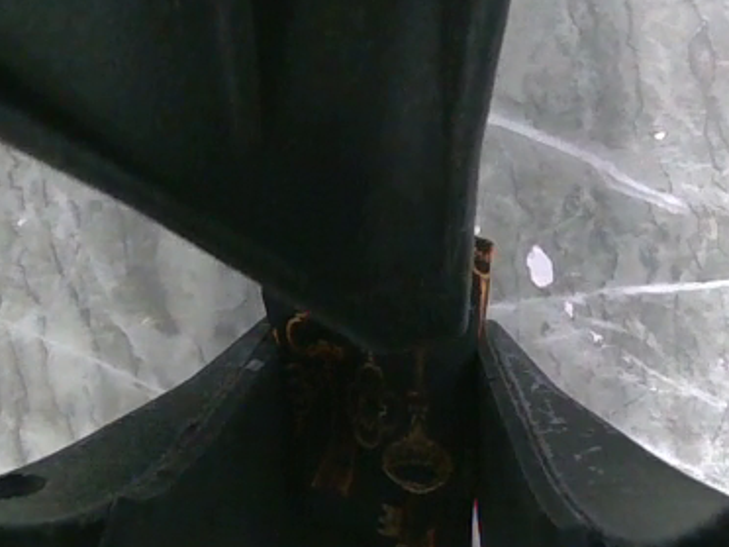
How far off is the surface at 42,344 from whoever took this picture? Close to 17.8 cm.
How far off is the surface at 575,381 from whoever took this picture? Close to 17.1 cm.
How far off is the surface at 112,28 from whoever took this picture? Close to 7.3 cm.
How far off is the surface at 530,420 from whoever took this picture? Close to 9.5 cm.
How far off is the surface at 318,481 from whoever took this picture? Close to 13.6 cm.
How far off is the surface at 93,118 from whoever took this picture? Close to 7.7 cm.
